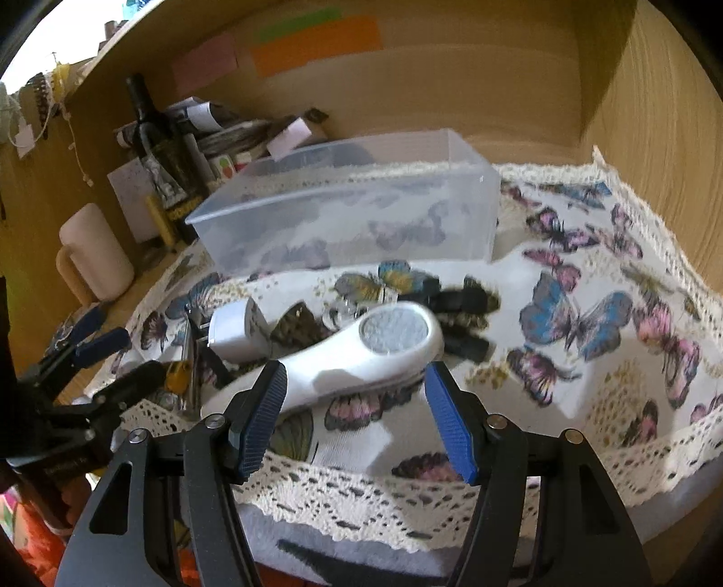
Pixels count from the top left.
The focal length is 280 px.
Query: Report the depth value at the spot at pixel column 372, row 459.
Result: About 0.121m.
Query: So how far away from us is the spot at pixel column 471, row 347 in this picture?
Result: About 0.154m.
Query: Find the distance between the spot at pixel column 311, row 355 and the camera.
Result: About 0.143m.
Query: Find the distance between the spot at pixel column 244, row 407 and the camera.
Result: About 0.078m.
